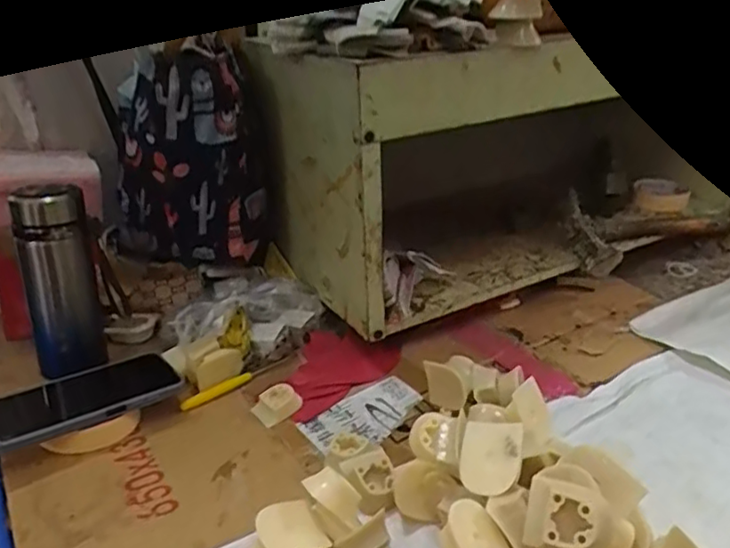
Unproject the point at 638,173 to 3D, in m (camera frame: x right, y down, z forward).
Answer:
(0.415, -0.153, 0.947)

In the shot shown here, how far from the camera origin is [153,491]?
20.09 inches

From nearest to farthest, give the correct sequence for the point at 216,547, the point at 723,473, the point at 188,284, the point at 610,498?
the point at 610,498 < the point at 216,547 < the point at 723,473 < the point at 188,284

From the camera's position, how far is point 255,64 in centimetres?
71.7

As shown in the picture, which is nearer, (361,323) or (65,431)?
(65,431)

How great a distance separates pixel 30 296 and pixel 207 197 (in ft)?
0.787

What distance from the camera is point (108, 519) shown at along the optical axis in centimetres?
48.8

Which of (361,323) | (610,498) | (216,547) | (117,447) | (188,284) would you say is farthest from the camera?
(188,284)

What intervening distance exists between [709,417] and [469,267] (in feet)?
0.974

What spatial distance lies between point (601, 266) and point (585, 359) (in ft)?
0.467

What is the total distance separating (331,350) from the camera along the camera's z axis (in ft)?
2.264

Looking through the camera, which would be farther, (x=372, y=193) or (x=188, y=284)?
(x=188, y=284)

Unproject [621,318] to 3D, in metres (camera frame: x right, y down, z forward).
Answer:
(0.302, 0.053, 0.734)

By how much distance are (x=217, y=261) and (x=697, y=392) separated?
0.531 metres

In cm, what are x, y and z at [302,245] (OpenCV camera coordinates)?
(-7.5, -3.4, 75.5)

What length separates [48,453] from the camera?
0.542 m

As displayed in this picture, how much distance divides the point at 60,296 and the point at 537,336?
1.793 feet

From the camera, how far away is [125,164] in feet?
2.220

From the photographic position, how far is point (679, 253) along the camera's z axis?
3.012 feet

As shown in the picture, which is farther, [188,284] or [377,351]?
[188,284]

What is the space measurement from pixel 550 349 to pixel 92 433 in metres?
0.470

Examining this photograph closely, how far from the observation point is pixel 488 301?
0.760 m

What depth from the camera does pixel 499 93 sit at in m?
0.631
